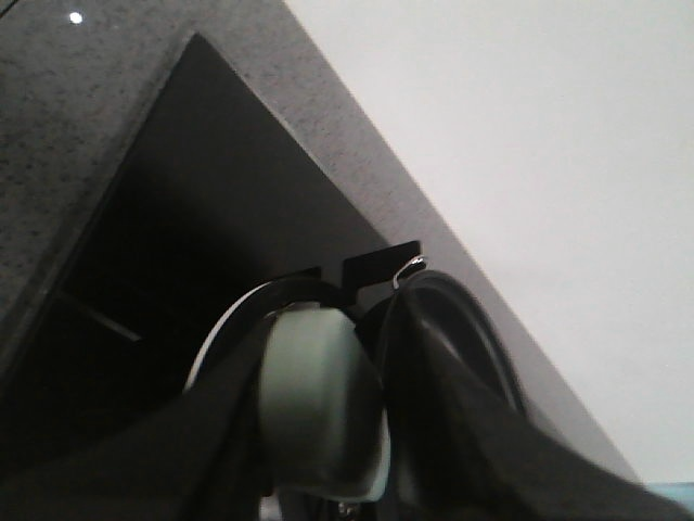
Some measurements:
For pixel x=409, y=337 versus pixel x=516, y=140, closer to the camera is pixel x=409, y=337.
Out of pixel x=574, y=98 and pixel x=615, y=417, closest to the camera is pixel x=574, y=98.
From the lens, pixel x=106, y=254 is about 199 millimetres away.
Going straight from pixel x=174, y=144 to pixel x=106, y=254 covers 65 millimetres.
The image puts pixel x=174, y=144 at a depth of 242 millimetres.
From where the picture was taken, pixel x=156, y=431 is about 72 millimetres away.
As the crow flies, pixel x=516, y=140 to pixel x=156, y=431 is 395 millimetres.
